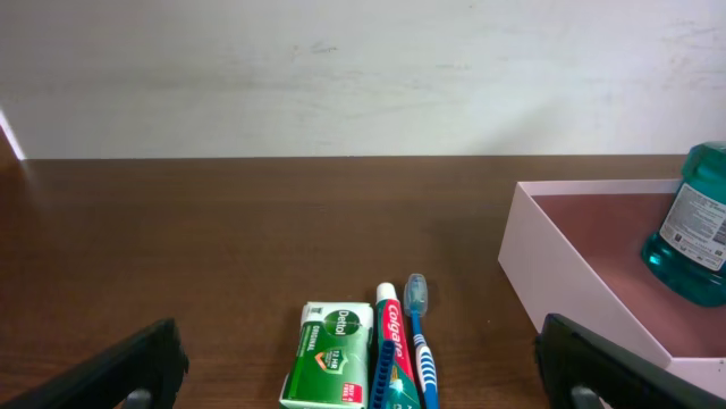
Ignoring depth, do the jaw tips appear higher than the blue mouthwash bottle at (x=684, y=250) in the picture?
No.
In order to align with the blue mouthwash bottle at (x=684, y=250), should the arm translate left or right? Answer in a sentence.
The lateral correction needed for the blue mouthwash bottle at (x=684, y=250) is to the right.
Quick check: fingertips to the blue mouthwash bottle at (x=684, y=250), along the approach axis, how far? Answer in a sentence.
The remaining forward travel before the fingers are even with the blue mouthwash bottle at (x=684, y=250) is 0.207 meters.
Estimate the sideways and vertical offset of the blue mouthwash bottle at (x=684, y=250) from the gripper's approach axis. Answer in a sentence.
To line the gripper up with the blue mouthwash bottle at (x=684, y=250) in its own frame, it should move 0.289 meters right and 0.109 meters down.
